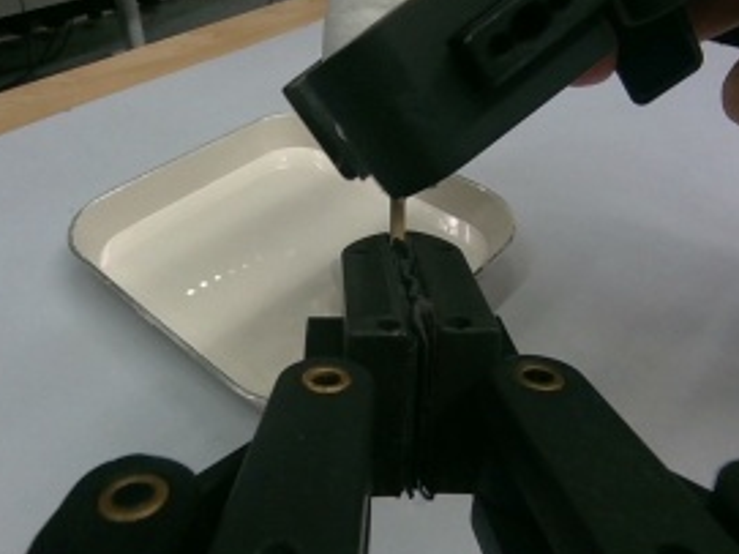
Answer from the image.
What's the distance between pixel (113, 478) and the shallow white tray seen at (173, 195)? Reply in plain English. 0.239 metres or so.
Estimate how far from the lens pixel (571, 186) is. Reply in plain English. It's 0.313 metres away.
For the shallow white tray seen at (173, 195) and pixel (336, 380), which is farther from the camera? Reply in plain English. The shallow white tray seen at (173, 195) is more distant.
Pixel (325, 350) and pixel (25, 165): which one is nearer to the camera? Reply in plain English. Should be pixel (325, 350).
From where this photo was taken, how far away is pixel (470, 28)? Reply in plain English. Its depth is about 0.082 metres.
From pixel (571, 186), how far is pixel (470, 28)? Reply in plain English. 0.249 metres
